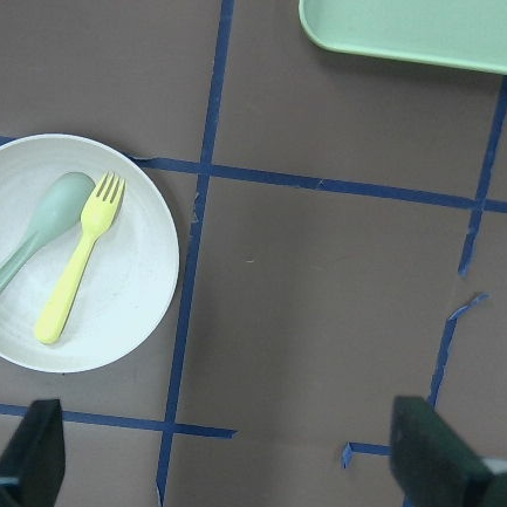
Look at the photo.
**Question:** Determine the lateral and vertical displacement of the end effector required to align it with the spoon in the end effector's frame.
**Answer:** 0.148 m to the left and 0.008 m up

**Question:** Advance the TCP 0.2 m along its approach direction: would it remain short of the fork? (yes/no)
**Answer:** Yes

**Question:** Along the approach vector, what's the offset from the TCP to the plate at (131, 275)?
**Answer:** 0.315 m

